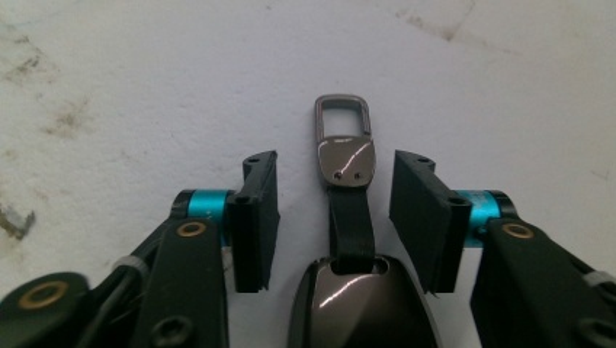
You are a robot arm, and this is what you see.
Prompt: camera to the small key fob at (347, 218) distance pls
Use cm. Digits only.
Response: 9.9

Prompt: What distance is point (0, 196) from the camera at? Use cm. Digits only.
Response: 10.9

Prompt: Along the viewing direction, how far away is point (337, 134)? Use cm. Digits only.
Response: 12.6

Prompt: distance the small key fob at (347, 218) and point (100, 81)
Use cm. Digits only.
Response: 11.9

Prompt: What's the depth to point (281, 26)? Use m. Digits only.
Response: 0.153

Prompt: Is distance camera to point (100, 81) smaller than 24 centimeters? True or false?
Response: True

